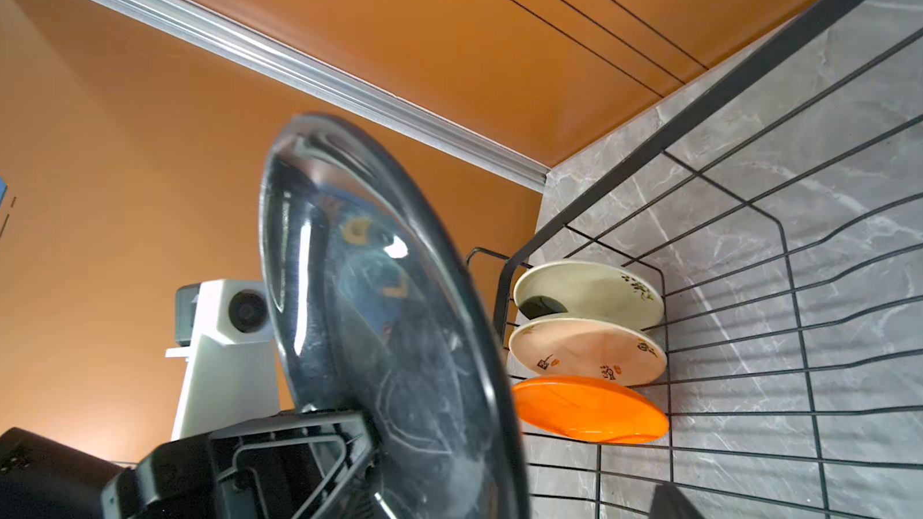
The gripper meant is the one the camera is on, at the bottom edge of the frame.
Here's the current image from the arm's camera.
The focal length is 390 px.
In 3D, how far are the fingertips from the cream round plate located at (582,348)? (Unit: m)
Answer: 0.319 meters
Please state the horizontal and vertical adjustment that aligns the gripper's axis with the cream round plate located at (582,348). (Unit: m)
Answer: right by 0.072 meters / down by 0.152 meters
